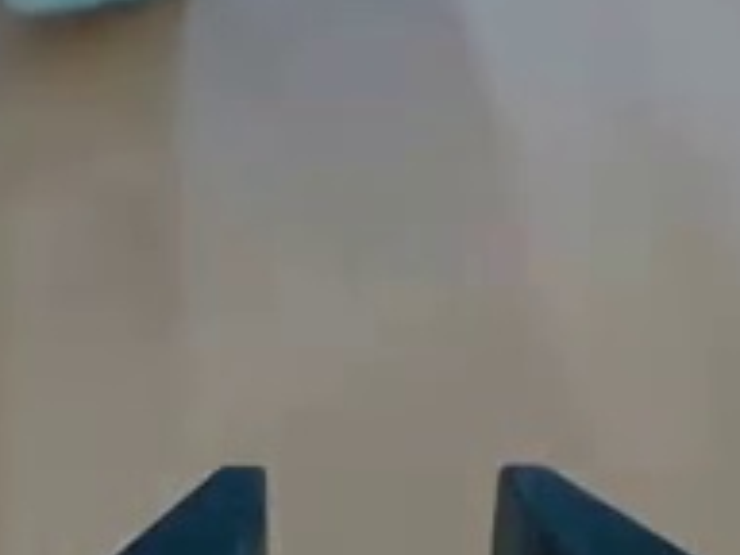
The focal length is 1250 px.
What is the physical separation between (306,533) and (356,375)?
1.70 inches

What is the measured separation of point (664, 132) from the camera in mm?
350

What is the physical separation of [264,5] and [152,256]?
0.313 feet

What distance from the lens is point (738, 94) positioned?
356mm

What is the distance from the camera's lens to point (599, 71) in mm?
362

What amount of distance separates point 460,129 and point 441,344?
6.9 cm

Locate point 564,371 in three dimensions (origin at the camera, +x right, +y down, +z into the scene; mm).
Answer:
(46, 23, 310)

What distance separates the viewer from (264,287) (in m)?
0.326

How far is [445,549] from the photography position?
286 mm

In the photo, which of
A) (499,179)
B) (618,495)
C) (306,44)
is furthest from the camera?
(306,44)

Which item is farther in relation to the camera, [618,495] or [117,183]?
[117,183]

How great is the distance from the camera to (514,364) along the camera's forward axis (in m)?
0.312

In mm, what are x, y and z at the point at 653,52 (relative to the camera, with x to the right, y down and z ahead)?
(79, -64, 366)

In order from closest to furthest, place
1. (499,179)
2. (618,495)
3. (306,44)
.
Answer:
(618,495) → (499,179) → (306,44)

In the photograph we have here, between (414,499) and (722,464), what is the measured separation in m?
0.071

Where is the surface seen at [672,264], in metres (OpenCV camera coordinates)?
(0.075, -0.003, 0.326)

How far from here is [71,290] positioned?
0.327m

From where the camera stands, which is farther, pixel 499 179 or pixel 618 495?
pixel 499 179

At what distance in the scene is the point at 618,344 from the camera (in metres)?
0.314

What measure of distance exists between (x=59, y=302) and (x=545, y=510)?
9.81 inches

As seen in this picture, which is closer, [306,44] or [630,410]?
[630,410]

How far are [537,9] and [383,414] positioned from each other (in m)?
0.140

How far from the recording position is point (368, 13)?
0.379 m
